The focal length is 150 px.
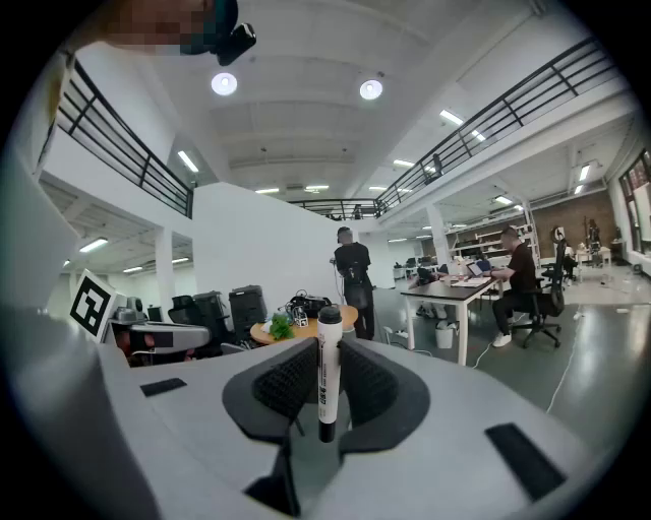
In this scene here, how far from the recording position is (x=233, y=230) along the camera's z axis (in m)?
3.404

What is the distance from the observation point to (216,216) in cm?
329.9

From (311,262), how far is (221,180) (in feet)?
16.319

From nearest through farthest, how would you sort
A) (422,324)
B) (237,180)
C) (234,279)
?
(422,324)
(234,279)
(237,180)

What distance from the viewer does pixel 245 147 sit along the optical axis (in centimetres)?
466.1

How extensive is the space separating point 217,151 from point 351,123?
4.941 metres

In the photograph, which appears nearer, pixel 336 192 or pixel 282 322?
pixel 282 322

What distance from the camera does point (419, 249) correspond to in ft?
27.431

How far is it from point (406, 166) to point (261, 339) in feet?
26.233

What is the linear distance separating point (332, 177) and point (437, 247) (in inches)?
255.35

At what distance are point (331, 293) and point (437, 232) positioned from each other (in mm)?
3211

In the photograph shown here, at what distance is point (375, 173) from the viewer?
6511 mm

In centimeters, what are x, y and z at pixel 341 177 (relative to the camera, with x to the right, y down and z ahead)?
(66.2, -465.5, 776.9)

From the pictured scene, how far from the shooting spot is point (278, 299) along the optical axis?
356.4cm

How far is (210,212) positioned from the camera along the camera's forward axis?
10.690 feet

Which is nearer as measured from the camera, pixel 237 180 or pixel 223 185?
pixel 223 185

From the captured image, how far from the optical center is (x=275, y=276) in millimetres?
3609

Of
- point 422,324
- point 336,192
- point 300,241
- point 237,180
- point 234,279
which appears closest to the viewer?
point 422,324

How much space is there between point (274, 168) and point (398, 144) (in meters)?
5.317

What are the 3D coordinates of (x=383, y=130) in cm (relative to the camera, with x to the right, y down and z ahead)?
(199.3, -480.8, 442.4)

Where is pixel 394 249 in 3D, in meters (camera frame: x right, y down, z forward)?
(3.492, -0.704, 7.910)

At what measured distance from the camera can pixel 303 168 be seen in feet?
21.732

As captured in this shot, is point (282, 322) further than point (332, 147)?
No
